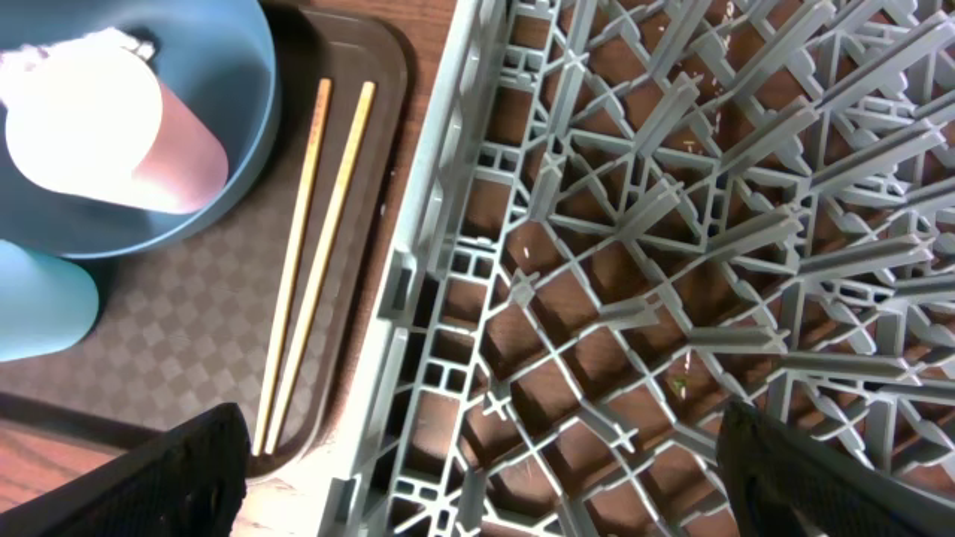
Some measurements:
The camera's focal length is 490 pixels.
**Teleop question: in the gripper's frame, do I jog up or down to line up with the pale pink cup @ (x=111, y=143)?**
In gripper coordinates, the vertical direction toward the pale pink cup @ (x=111, y=143) is up.

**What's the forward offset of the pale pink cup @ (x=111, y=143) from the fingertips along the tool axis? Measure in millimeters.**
Still 158mm.

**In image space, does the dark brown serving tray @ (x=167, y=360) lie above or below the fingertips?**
In the camera image, the dark brown serving tray @ (x=167, y=360) is above the fingertips.

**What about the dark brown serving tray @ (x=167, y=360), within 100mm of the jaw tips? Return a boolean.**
False

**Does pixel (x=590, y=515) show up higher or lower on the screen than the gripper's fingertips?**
In the camera image, pixel (x=590, y=515) appears lower than the gripper's fingertips.

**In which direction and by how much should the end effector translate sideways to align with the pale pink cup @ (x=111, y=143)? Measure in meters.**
Probably 0.173m to the left.

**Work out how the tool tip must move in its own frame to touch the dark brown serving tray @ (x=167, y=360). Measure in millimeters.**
Move the gripper 192mm to the left, 107mm down and 176mm forward.

